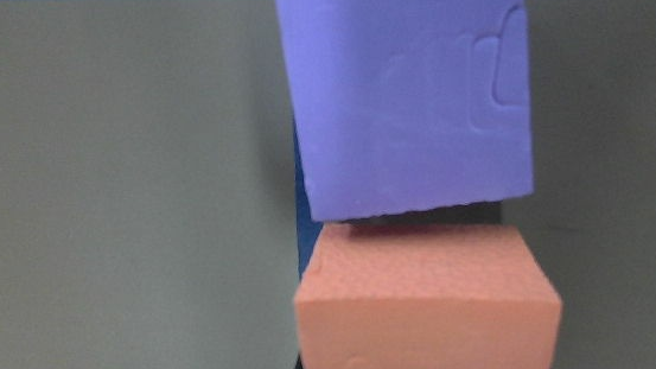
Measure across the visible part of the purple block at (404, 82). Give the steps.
True size ≈ 5.5 cm
Edge pixels: (291, 96), (528, 67)
Size in pixels = √((528 − 291)² + (96 − 67)²) = 239 px
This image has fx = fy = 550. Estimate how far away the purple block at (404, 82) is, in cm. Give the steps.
Depth = focal length × true size / size in pixels = 550 × 5.5 / 239 = 12.7 cm
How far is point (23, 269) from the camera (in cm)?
21.2
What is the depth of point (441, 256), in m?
0.135
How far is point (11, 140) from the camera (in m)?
0.201
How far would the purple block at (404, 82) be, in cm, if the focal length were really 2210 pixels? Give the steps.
Depth = focal length × true size / size in pixels = 2210 × 5.5 / 239 = 50.9 cm
